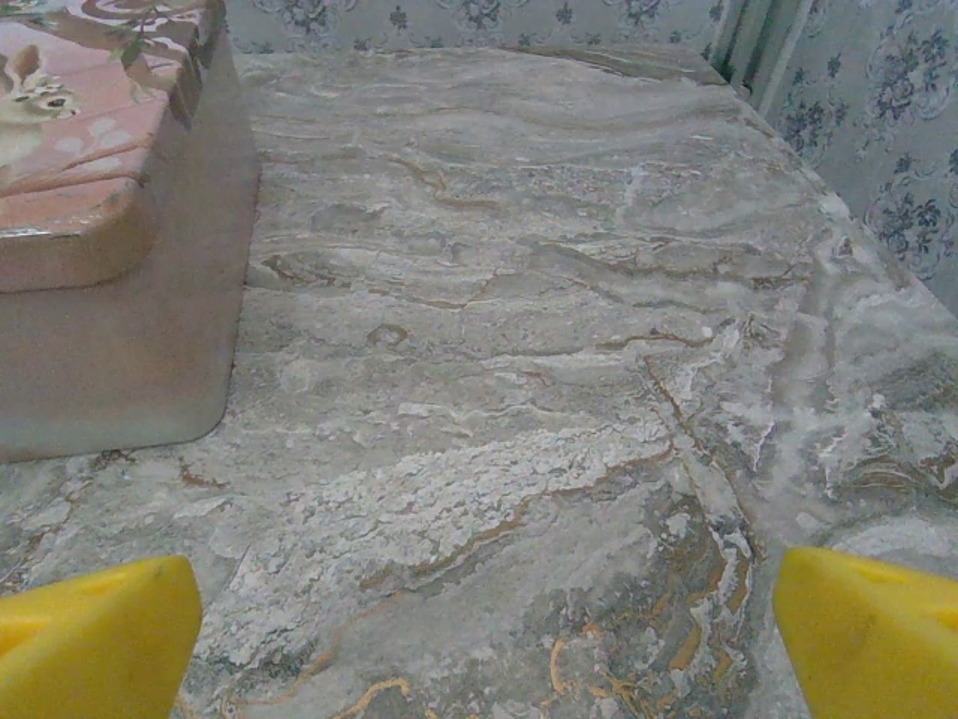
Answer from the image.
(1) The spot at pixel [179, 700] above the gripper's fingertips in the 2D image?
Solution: No.
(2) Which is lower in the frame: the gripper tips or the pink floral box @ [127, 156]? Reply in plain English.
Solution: In the frame, the gripper tips appear lower than the pink floral box @ [127, 156].
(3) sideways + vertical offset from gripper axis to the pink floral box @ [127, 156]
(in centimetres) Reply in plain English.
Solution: To center the pink floral box on the tool axis, the gripper moves 8.8 cm to the left and 5.6 cm up.
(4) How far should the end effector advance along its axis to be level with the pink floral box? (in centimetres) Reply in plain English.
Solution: The gripper's remaining advance to be level with the pink floral box is 8.2 cm.
